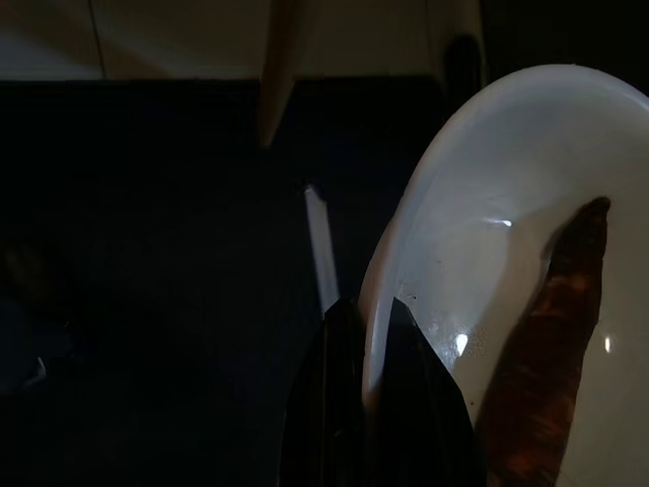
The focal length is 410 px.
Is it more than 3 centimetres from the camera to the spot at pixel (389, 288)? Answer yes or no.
yes

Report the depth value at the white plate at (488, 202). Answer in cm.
13.1 centimetres

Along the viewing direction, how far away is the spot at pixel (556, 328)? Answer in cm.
12.8 centimetres

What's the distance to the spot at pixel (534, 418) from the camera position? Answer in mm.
118 millimetres

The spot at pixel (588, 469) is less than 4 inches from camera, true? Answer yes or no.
no

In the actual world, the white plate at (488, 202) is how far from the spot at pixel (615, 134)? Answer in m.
0.039 metres

